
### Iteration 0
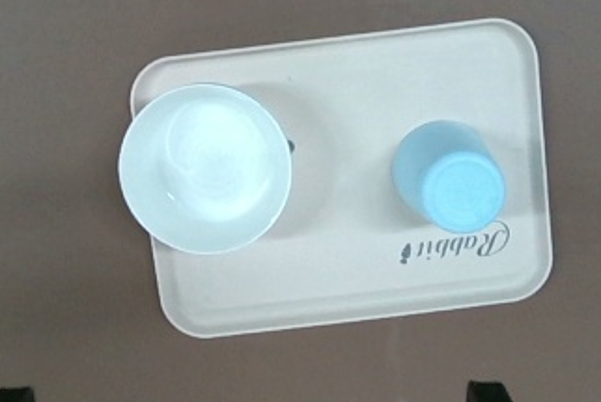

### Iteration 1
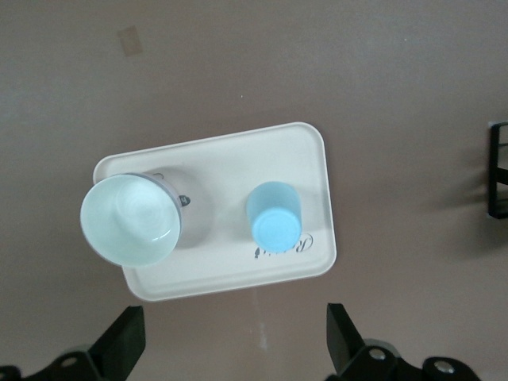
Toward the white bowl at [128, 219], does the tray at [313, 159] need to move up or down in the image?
down

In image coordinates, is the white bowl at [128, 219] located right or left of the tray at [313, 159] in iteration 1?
left

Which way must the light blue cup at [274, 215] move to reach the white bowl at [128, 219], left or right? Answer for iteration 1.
left

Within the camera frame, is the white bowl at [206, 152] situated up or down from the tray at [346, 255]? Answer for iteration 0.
up

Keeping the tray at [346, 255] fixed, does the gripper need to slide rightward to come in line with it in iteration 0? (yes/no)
yes

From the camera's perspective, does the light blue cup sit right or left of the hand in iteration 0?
right

